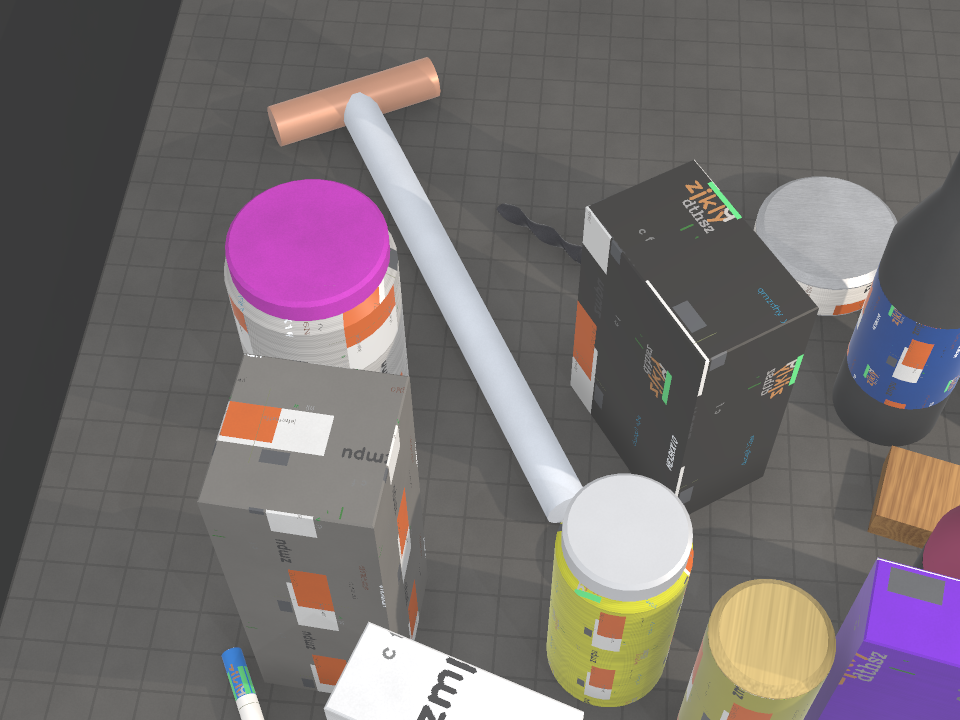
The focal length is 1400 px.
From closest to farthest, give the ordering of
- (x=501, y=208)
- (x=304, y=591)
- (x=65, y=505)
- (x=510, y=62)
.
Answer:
(x=304, y=591), (x=65, y=505), (x=501, y=208), (x=510, y=62)

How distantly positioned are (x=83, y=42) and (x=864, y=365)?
2.714 ft

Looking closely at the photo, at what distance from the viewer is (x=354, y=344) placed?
2.277ft

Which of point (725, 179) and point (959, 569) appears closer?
point (959, 569)

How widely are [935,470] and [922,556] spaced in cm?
11.5

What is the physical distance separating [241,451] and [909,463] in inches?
15.01

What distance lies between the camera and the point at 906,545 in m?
0.750

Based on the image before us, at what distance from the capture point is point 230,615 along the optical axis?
2.398ft

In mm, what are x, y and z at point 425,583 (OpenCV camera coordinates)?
(-29, 117, 735)

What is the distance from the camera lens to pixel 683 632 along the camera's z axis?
72.4 centimetres

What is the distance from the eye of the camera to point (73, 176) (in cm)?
127.2

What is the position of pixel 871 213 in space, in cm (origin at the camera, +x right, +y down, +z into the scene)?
(23.2, -8.7, 83.1)

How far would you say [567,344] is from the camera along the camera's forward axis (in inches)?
32.42

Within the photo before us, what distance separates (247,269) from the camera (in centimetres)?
67.4

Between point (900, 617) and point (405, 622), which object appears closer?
point (900, 617)

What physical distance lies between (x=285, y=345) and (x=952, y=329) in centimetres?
32.7

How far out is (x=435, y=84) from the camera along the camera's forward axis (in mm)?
914
